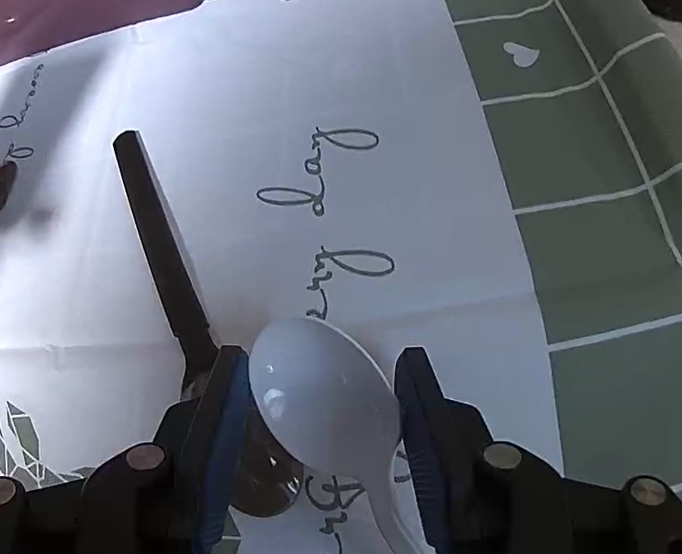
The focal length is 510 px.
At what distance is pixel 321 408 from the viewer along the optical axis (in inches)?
5.04

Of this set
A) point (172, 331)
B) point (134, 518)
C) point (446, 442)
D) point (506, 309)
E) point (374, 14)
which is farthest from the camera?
point (374, 14)

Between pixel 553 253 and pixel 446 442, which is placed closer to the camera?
pixel 446 442

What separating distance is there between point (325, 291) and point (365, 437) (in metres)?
0.05

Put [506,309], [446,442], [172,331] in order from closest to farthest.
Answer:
[446,442], [506,309], [172,331]

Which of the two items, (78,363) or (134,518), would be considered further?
(78,363)

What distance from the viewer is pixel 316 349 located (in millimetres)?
132

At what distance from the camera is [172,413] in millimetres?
95

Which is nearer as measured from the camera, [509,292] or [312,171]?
[509,292]

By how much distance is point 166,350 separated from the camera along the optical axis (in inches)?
6.23

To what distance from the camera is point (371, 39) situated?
0.20 m

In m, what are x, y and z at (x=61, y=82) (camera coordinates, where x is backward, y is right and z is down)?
(-0.238, -0.158, -0.107)

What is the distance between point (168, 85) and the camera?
0.21 meters

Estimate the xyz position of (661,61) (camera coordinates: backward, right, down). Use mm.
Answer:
(-139, 113, -72)

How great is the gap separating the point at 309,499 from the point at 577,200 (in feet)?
0.40

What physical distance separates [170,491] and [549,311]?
11.0cm

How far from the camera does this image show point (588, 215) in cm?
14.6

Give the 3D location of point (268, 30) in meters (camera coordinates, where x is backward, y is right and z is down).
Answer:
(-0.213, -0.033, -0.114)

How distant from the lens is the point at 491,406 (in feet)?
0.43

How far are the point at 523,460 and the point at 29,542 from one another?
0.275 feet

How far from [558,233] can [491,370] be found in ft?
0.16

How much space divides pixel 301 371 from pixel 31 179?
177 mm

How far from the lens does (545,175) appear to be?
155mm
